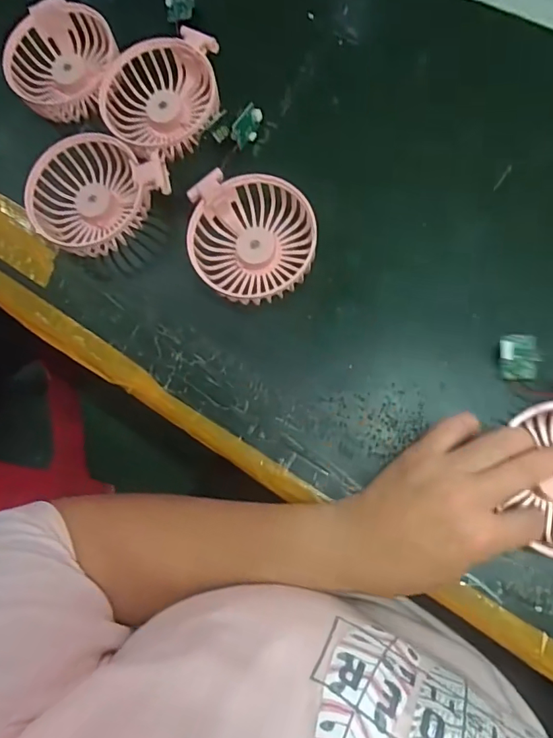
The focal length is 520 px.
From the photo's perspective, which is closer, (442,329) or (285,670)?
(285,670)

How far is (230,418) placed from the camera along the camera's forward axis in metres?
0.369

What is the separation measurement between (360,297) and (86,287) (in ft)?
0.696

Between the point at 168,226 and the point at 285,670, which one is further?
the point at 168,226

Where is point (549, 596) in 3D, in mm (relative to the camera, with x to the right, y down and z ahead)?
(170, 141, 318)

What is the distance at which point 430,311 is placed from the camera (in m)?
0.363

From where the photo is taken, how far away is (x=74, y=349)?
15.63 inches

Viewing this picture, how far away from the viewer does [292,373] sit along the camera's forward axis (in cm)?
37.0

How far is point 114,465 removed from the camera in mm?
1378

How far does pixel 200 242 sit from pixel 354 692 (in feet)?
0.983

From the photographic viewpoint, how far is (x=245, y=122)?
39.8 centimetres

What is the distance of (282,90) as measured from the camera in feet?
1.348

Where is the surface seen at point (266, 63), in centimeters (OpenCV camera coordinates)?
(-0.8, -24.2, 41.6)

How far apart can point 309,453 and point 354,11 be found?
13.84 inches

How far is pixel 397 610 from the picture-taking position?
15.27 inches

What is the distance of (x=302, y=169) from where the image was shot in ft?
1.315

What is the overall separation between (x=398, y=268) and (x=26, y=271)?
0.287m

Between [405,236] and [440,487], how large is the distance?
0.609 feet

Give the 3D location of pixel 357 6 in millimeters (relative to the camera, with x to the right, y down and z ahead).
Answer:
(65, -290, 419)

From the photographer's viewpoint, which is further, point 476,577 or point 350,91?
point 350,91

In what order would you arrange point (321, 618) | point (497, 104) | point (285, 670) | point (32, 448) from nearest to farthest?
point (285, 670), point (321, 618), point (497, 104), point (32, 448)

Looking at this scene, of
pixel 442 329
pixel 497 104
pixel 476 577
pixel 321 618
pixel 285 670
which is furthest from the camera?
pixel 497 104

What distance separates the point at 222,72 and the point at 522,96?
0.762 ft
